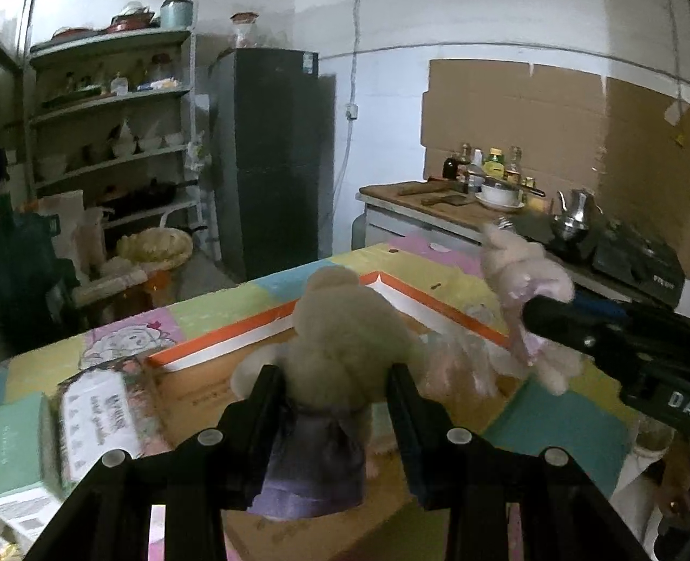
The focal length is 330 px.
Question: Of the spot at pixel (234, 135) and the open cardboard box near (210, 391), which lies nearer to the camera?
Answer: the open cardboard box near (210, 391)

Question: Of the beige plush bear near (340, 337) and the spot at pixel (415, 69), which lies nearer to the camera?
Answer: the beige plush bear near (340, 337)

Question: Of the spot at pixel (174, 119) and the spot at pixel (212, 173), which lies nearer to the camera?
Answer: the spot at pixel (174, 119)

Question: Of the spot at pixel (353, 132) and the spot at pixel (392, 462), which lies nearer to the camera?
Answer: the spot at pixel (392, 462)

Question: From the camera, how far is the spot at pixel (137, 248) in centimeters?
Answer: 108 centimetres

